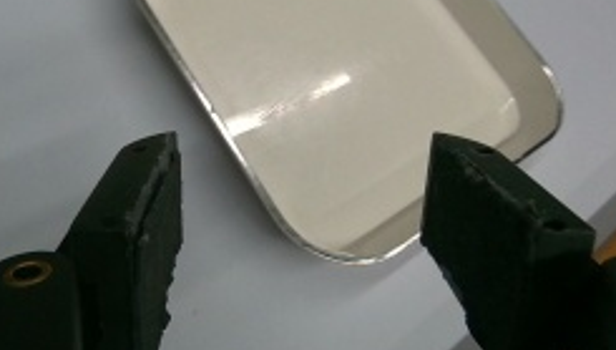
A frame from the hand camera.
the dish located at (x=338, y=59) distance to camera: 0.236 m
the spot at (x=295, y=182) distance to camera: 0.205 m
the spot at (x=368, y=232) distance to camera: 0.209 m
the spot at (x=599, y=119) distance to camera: 0.285 m
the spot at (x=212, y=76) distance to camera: 0.208 m
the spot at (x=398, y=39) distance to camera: 0.254 m
